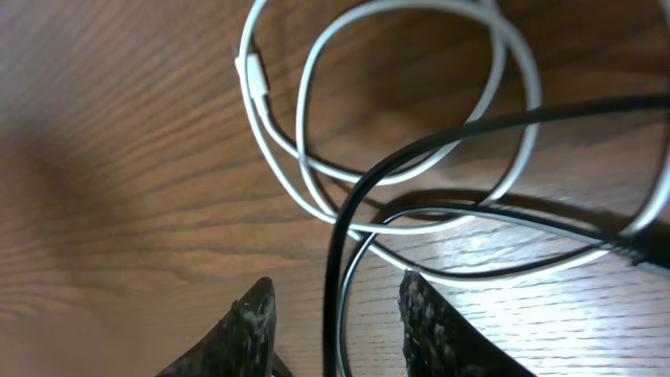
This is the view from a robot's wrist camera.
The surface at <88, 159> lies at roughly 0.225 meters from the camera.
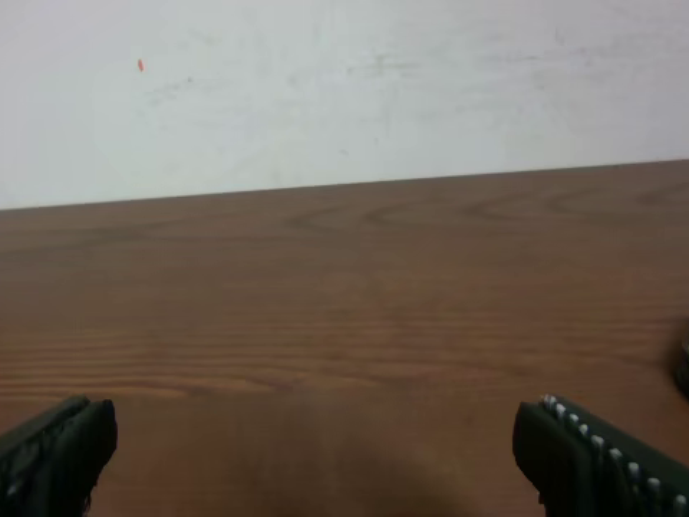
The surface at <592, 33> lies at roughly 0.543 meters from the camera.
